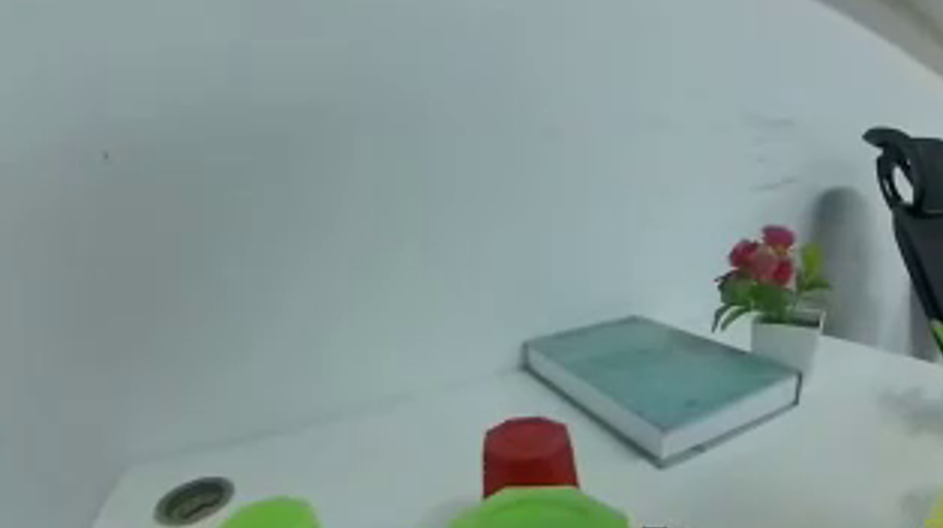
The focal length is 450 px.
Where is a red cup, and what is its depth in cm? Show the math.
Pixel: (524, 451)
Opposite edges: (486, 460), (572, 448)
Size in the image = √((572 − 486)² + (460 − 448)²) = 87 px
Actual size ≈ 4.3 cm
Depth = focal length × actual size / size in the image = 450 × 4.3 / 87 = 22.2 cm
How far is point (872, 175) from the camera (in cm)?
88.8
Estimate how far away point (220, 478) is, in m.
0.33
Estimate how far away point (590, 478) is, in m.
0.32
